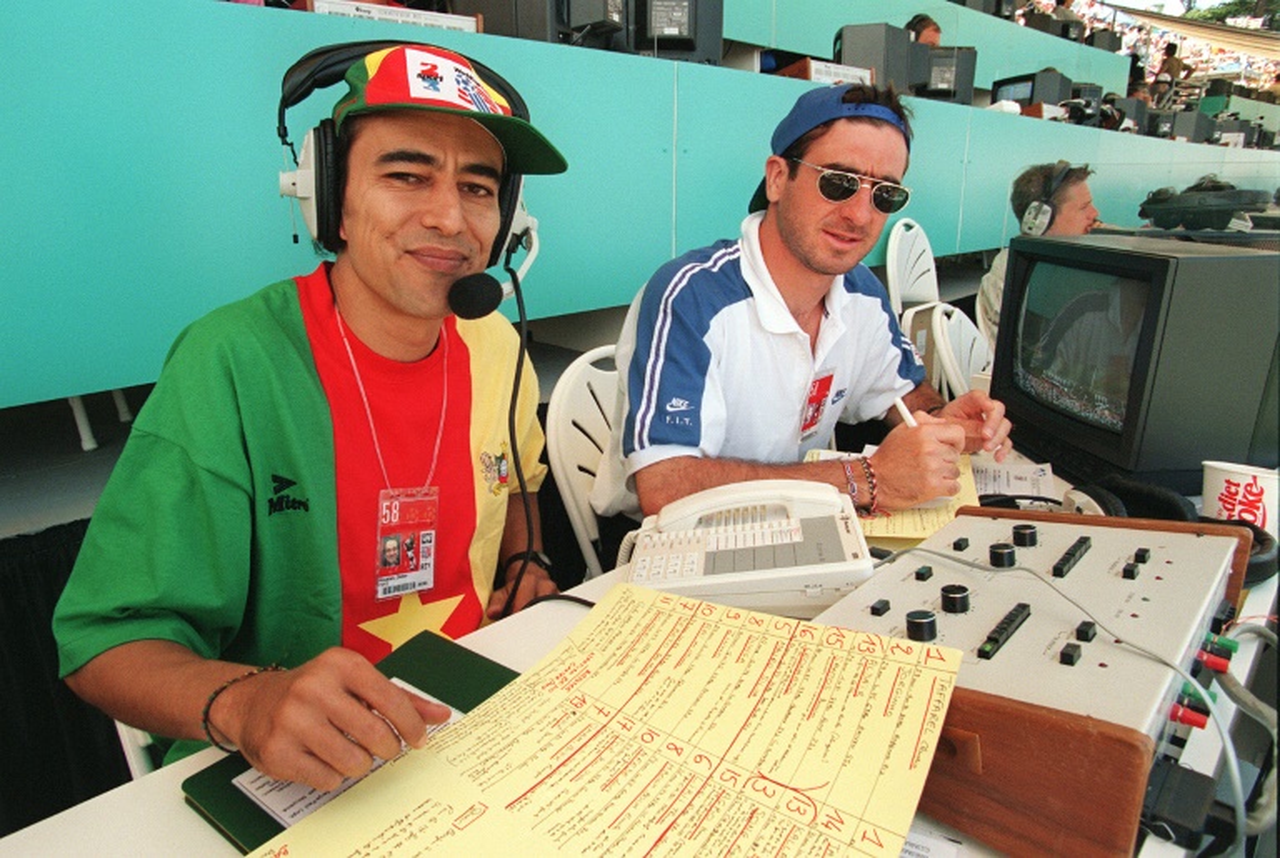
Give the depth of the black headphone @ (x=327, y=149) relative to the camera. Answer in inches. ~32.4 inches
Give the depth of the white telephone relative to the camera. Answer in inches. ~29.1 inches
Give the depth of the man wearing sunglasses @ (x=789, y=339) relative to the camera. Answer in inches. ~48.2 inches
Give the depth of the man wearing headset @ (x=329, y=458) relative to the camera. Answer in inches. ~31.6 inches
